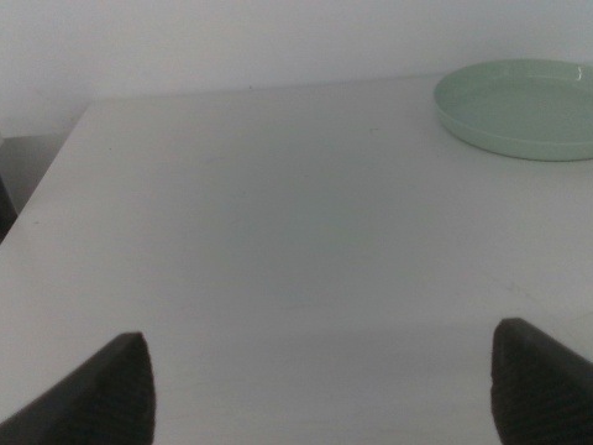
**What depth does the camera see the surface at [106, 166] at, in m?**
Depth: 0.494m.

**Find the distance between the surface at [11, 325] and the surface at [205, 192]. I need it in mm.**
I'd say 171mm.

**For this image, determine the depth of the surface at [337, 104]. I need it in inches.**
Its depth is about 22.7in.

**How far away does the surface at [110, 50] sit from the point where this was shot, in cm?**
The camera is 59.2cm from the surface at [110, 50].

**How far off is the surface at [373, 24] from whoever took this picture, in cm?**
The surface at [373, 24] sits about 58.8cm away.

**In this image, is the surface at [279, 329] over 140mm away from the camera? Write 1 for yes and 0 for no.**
1

